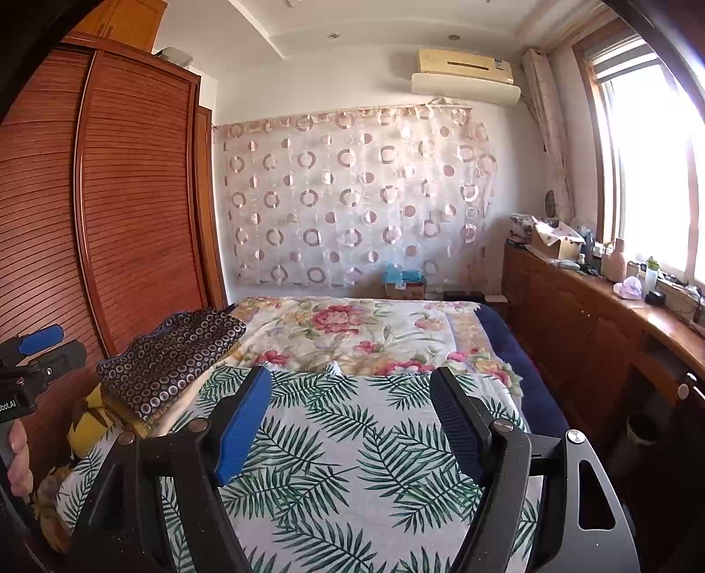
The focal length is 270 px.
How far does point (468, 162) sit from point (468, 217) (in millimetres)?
423

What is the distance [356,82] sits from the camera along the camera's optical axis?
1.508m

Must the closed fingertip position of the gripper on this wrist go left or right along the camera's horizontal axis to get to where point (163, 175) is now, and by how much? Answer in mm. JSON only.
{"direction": "left", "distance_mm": 848}

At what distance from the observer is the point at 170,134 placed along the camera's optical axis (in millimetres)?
897

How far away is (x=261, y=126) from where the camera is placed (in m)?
1.687

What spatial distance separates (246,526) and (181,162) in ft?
4.670

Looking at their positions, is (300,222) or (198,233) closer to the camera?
(198,233)

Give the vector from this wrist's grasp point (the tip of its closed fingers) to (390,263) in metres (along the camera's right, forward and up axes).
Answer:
(0.305, 1.941, 0.333)

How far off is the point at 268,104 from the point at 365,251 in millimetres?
1408

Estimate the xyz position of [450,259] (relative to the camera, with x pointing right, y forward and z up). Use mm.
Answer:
(775, 2016, 332)

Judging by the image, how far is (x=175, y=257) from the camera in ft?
3.506

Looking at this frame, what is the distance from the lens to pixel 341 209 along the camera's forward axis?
1932mm

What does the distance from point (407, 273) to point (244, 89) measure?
2005 millimetres

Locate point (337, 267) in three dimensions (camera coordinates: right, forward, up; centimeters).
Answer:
(-10.3, 212.8, 27.1)

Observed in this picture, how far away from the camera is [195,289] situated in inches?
48.34

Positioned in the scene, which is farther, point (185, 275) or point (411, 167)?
point (411, 167)

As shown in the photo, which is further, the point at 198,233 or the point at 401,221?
the point at 401,221

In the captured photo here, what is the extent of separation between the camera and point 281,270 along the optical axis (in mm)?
2177

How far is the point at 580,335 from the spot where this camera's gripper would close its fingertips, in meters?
1.436

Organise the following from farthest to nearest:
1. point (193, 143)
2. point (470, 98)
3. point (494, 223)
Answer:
1. point (494, 223)
2. point (470, 98)
3. point (193, 143)

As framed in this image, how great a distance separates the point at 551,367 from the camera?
123.0cm

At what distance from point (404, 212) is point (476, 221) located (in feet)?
1.858

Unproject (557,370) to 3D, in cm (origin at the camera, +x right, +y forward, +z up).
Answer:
(115.4, 116.8, -37.8)

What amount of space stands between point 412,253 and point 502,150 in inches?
43.97

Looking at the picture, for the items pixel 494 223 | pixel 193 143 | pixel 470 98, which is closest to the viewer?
pixel 193 143

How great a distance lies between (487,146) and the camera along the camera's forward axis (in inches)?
63.37

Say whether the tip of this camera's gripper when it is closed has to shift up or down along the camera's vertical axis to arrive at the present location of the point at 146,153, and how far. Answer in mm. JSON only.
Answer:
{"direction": "up", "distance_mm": 672}
